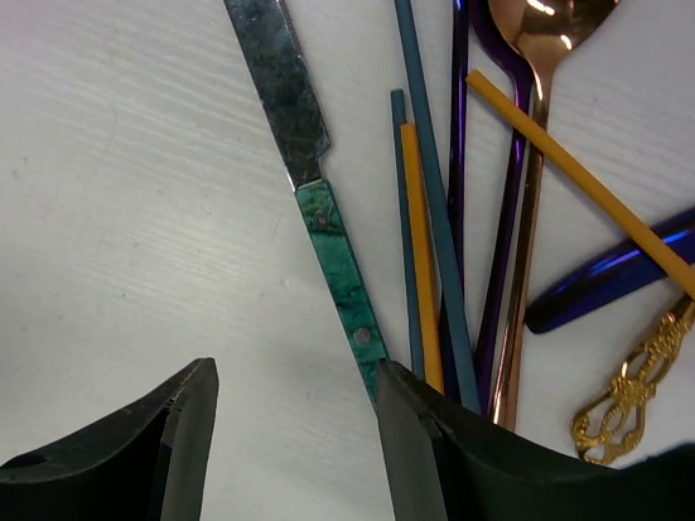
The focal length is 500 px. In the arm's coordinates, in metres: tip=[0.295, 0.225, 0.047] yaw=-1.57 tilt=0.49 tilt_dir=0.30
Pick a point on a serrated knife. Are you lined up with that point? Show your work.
Serrated knife: at (262, 25)
Where the gripper would land: (312, 313)
Offset right in the image ≈ -0.015 m
Offset up in the image ≈ 0.097 m
Image right, in the arm's axes = (cos(yaw), sin(yaw)) = (cos(-1.57), sin(-1.57)) = (0.001, -1.000)
Image up, in the arm's axes = (-sin(yaw), cos(yaw)) = (1.000, 0.001)
Move = offset right × image right + offset up × image up = -0.015 × (0.001, -1.000) + 0.097 × (1.000, 0.001) = (0.097, 0.015) m
Goal = tip + move = (0.295, 0.225) + (0.097, 0.015) = (0.392, 0.240) m
Distance to move = √(0.097² + 0.015²) = 0.098 m
Lined up (within 0.02 m)? 0.098 ≥ 0.02, so no
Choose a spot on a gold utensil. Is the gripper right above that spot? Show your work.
Gold utensil: at (632, 387)
Where the gripper would land: (312, 313)
Offset right in the image ≈ 0.115 m
Offset up in the image ≈ -0.020 m
Image right, in the arm's axes = (cos(yaw), sin(yaw)) = (cos(-1.57), sin(-1.57)) = (0.001, -1.000)
Image up, in the arm's axes = (-sin(yaw), cos(yaw)) = (1.000, 0.001)
Move = offset right × image right + offset up × image up = 0.115 × (0.001, -1.000) + (-0.020) × (1.000, 0.001) = (-0.020, -0.115) m
Goal = tip + move = (0.295, 0.225) + (-0.020, -0.115) = (0.275, 0.110) m
Distance to move = √((-0.020)² + (-0.115)²) = 0.117 m
Lined up (within 0.02 m)? 0.117 ≥ 0.02, so no
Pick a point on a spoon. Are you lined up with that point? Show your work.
Spoon: at (543, 30)
Where the gripper would land: (312, 313)
Offset right in the image ≈ 0.065 m
Offset up in the image ≈ 0.093 m
Image right, in the arm's axes = (cos(yaw), sin(yaw)) = (cos(-1.57), sin(-1.57)) = (0.001, -1.000)
Image up, in the arm's axes = (-sin(yaw), cos(yaw)) = (1.000, 0.001)
Move = offset right × image right + offset up × image up = 0.065 × (0.001, -1.000) + 0.093 × (1.000, 0.001) = (0.093, -0.065) m
Goal = tip + move = (0.295, 0.225) + (0.093, -0.065) = (0.388, 0.160) m
Distance to move = √(0.093² + (-0.065)²) = 0.113 m
Lined up (within 0.02 m)? 0.113 ≥ 0.02, so no
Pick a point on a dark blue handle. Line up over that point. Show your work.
Dark blue handle: at (618, 271)
Where the gripper would land: (312, 313)
Offset right in the image ≈ 0.100 m
Offset up in the image ≈ 0.023 m
Image right, in the arm's axes = (cos(yaw), sin(yaw)) = (cos(-1.57), sin(-1.57)) = (0.001, -1.000)
Image up, in the arm's axes = (-sin(yaw), cos(yaw)) = (1.000, 0.001)
Move = offset right × image right + offset up × image up = 0.100 × (0.001, -1.000) + 0.023 × (1.000, 0.001) = (0.023, -0.100) m
Goal = tip + move = (0.295, 0.225) + (0.023, -0.100) = (0.318, 0.125) m
Distance to move = √(0.023² + (-0.100)²) = 0.103 m
Lined up before the move (within 0.02 m)? 0.103 ≥ 0.02, so no
